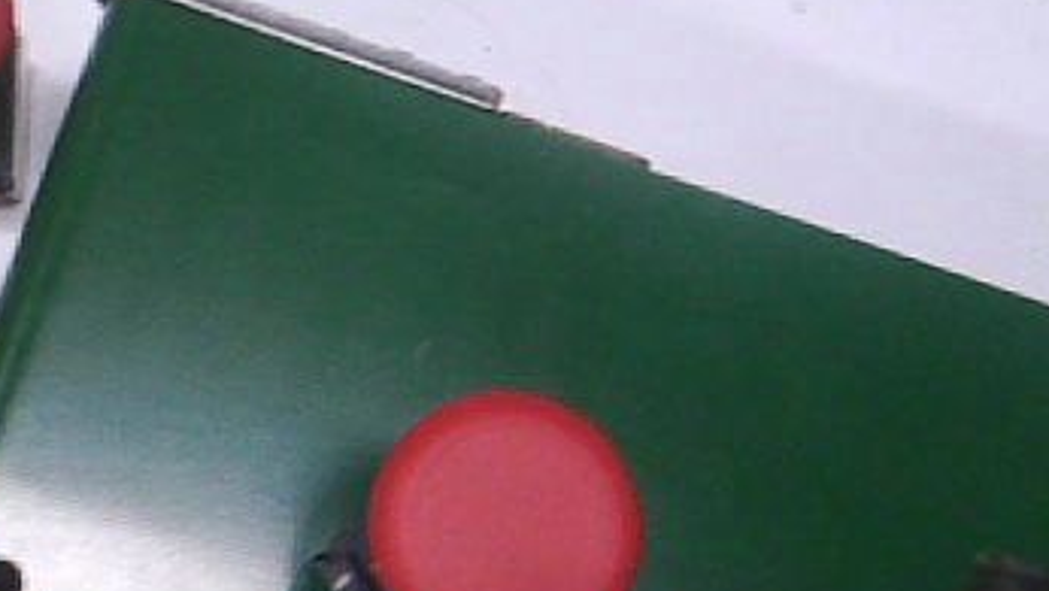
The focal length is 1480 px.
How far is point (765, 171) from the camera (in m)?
0.380
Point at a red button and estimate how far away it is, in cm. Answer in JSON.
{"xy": [507, 501], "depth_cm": 20.6}
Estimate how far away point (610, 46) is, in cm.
37.8
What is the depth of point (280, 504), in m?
0.271
